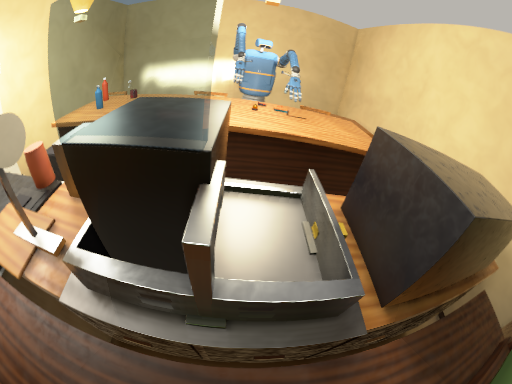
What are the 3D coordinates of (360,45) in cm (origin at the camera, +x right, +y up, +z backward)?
(211.3, 296.2, -292.6)

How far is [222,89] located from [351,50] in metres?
2.922

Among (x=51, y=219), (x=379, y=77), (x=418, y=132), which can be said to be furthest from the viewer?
(x=379, y=77)

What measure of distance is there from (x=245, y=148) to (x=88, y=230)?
45.40 inches

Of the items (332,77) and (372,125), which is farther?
(332,77)

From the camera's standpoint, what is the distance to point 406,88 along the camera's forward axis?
6.401 ft

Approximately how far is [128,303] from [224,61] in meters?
4.227

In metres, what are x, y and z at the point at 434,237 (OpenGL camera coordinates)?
(0.360, -0.092, -0.286)

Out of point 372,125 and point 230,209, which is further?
point 372,125

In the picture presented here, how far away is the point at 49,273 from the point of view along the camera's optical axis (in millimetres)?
289

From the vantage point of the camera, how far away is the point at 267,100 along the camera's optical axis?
3.964 metres

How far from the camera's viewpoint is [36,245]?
30.9 cm

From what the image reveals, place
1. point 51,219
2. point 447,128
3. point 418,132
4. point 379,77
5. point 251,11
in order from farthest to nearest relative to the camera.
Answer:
point 251,11 > point 379,77 > point 418,132 > point 447,128 > point 51,219

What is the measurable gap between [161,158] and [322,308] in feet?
1.215

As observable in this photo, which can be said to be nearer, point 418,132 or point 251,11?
point 418,132

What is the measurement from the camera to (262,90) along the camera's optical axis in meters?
2.348

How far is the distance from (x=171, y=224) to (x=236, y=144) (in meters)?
1.100

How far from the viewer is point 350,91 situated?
137.17 inches

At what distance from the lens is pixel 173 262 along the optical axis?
0.384 metres

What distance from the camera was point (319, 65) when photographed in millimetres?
3471

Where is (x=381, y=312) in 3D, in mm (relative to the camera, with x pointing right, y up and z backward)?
(322, -309, -381)

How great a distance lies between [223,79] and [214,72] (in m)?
0.244

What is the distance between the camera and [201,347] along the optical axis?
51.9cm
